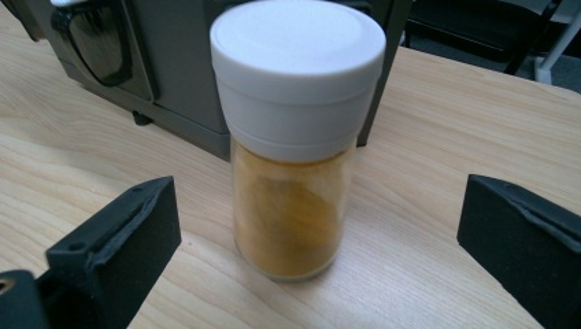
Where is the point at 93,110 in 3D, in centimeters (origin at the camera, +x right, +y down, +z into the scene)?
(-18.2, -5.0, 27.5)

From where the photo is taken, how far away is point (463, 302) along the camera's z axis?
0.175 m

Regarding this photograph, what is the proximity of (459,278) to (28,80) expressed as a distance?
1.387ft

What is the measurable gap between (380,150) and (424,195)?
0.175ft

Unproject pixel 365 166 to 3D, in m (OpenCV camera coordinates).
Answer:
(0.061, 0.002, 0.244)

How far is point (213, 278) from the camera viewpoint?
175mm

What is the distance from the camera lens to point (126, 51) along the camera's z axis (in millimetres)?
207

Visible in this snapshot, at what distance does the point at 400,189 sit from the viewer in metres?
0.230

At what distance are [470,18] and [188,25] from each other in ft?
3.315

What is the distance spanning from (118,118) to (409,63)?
1.070 ft

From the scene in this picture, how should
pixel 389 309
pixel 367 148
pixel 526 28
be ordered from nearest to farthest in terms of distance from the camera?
1. pixel 389 309
2. pixel 367 148
3. pixel 526 28

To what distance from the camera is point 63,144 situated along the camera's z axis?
0.243 m

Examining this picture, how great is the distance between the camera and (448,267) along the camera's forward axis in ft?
0.620

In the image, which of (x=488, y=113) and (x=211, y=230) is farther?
(x=488, y=113)

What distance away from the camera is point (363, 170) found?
0.241 m

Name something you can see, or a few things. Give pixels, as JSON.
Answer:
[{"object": "spice jar", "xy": [295, 137]}]

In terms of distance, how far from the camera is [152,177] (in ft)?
0.741

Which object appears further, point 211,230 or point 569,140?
point 569,140
